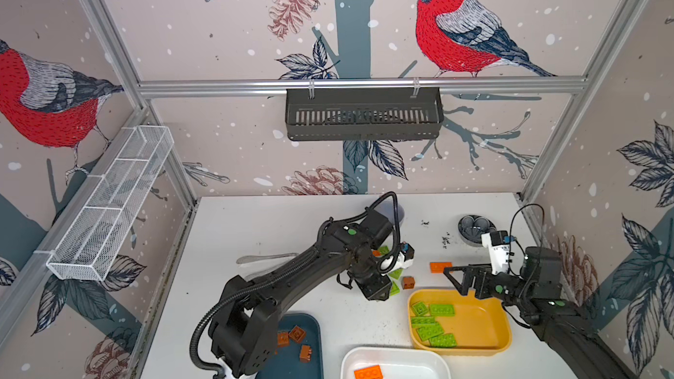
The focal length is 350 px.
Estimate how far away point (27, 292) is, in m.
0.596
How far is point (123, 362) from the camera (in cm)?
91.0
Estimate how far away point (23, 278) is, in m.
0.608
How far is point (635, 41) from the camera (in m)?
0.840
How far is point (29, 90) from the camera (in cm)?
66.6
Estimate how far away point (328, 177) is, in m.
1.245
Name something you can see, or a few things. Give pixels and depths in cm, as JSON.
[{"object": "green lego brick in tray", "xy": [427, 331], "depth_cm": 90.8}, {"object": "orange flat lego plate", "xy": [372, 372], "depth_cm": 84.9}, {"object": "green long lego brick", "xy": [448, 339], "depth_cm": 89.8}, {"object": "black hanging wire basket", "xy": [324, 115], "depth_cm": 110.4}, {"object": "yellow rectangular tray", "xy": [479, 326], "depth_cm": 93.2}, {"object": "white wire mesh basket", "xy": [123, 190], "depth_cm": 83.8}]
